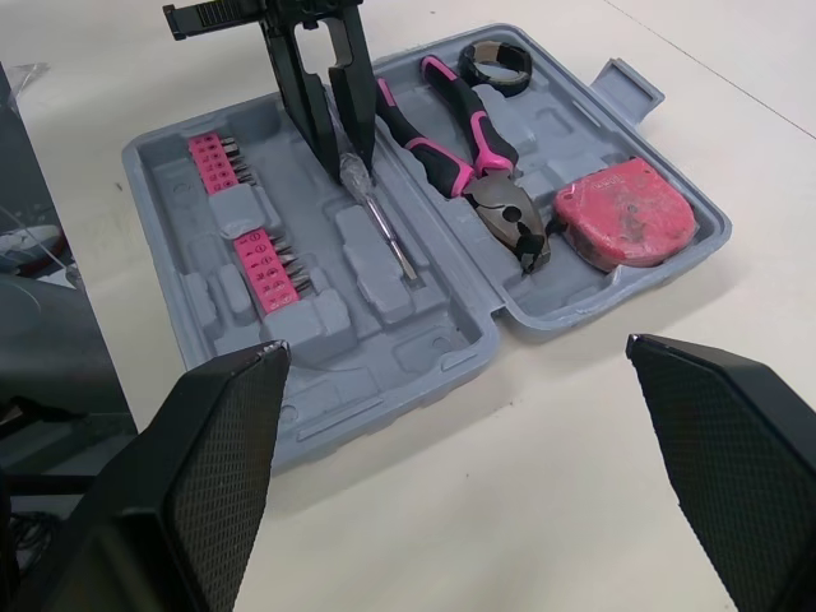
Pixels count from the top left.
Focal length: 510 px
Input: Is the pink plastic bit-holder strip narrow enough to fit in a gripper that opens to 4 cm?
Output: Yes
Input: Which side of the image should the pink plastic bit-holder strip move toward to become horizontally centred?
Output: Right
